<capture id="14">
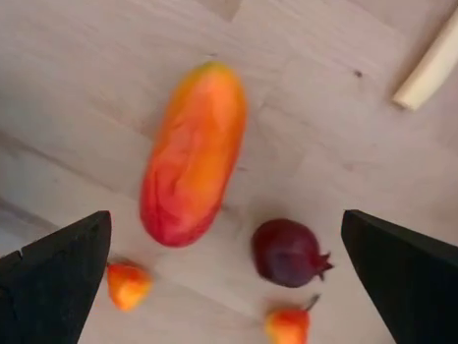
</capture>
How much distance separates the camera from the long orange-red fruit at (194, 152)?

17.5 cm

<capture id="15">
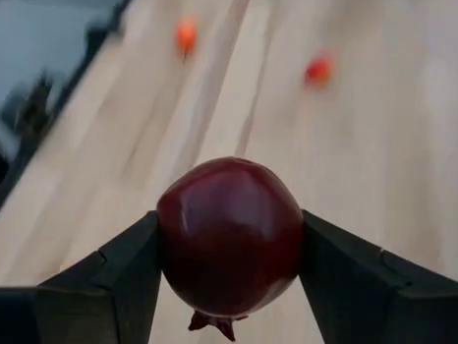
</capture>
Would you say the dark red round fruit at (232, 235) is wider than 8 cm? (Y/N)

N

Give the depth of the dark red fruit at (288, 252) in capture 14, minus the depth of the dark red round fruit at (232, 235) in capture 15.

12.6 cm

